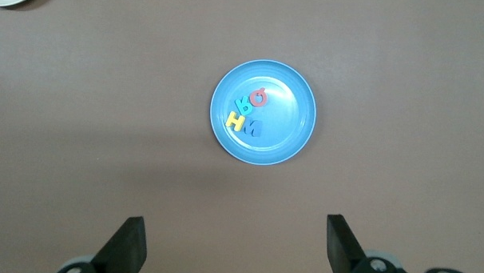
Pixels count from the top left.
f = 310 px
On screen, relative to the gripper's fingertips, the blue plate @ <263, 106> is higher.
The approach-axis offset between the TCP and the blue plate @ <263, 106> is 43 centimetres.
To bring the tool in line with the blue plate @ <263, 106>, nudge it right.
